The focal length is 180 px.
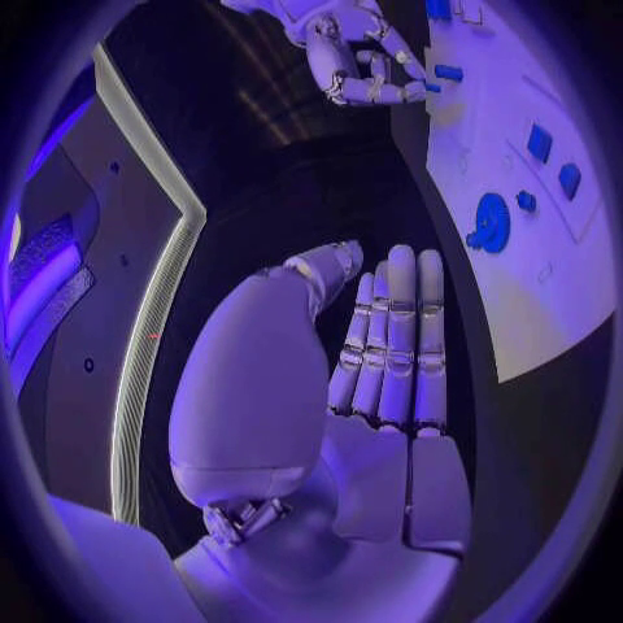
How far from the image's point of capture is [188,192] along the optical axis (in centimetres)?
146.9

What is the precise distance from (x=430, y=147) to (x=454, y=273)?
0.742ft

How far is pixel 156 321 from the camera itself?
1.110 metres

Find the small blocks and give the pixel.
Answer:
(540,138)

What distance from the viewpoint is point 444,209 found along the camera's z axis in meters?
0.284

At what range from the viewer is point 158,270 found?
1.216 meters

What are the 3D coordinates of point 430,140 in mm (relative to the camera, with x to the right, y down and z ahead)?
(249, -293, 257)

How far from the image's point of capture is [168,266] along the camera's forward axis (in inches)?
50.79

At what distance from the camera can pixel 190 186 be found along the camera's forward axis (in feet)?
4.820

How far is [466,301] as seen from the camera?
9.85 inches

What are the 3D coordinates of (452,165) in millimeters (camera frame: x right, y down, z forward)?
(239, -202, 205)

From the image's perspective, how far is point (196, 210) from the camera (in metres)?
1.598
